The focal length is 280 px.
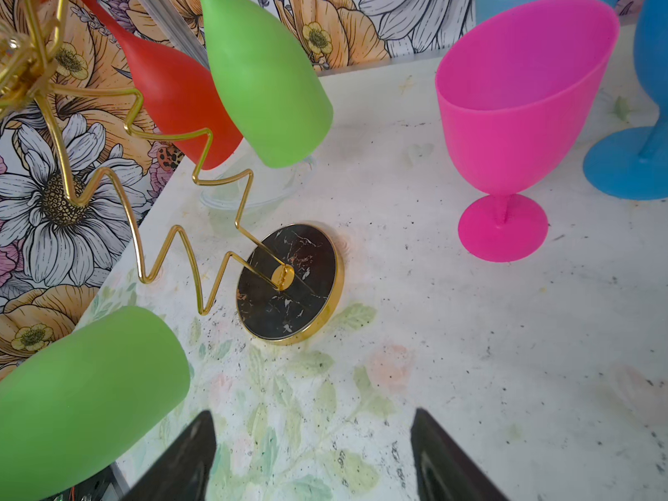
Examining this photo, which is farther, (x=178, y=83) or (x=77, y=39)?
(x=77, y=39)

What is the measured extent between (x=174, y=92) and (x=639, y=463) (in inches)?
17.48

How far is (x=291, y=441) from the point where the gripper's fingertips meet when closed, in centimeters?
23.7

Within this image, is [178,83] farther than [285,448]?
No

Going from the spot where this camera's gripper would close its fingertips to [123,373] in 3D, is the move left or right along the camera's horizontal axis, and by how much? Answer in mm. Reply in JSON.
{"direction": "left", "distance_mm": 117}

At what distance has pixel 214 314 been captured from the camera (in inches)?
16.11

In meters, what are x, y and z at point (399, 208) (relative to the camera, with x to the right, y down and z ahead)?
(0.079, -0.047, 0.359)

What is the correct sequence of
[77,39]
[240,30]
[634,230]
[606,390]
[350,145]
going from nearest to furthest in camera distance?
[240,30]
[606,390]
[634,230]
[350,145]
[77,39]

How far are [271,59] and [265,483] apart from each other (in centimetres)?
36.0

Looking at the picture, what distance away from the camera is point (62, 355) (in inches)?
5.63

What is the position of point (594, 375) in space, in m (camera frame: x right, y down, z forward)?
(0.194, 0.088, 0.223)

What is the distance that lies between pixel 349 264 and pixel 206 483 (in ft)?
0.919

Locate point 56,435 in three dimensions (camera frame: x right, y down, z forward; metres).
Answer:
(-0.140, 0.087, 0.125)

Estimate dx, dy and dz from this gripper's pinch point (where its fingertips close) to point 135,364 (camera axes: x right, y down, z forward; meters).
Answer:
(-0.115, 0.011, 0.070)

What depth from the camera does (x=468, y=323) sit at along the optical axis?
0.888ft

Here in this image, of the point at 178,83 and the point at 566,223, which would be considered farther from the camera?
the point at 566,223

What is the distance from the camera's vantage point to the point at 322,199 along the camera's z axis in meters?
0.421

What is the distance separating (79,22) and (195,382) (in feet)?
2.263

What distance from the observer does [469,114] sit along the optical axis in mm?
166

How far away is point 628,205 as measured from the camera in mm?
266

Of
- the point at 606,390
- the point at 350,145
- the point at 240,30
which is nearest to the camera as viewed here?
the point at 240,30

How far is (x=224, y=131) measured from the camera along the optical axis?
29.0 centimetres

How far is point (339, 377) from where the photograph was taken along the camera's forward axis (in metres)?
0.293

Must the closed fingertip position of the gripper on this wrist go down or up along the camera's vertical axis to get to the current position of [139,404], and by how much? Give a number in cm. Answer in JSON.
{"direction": "down", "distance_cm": 3.2}

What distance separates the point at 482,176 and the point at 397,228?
0.482 feet

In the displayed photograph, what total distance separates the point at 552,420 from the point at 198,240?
1.734ft

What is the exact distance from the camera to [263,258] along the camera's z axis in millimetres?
388
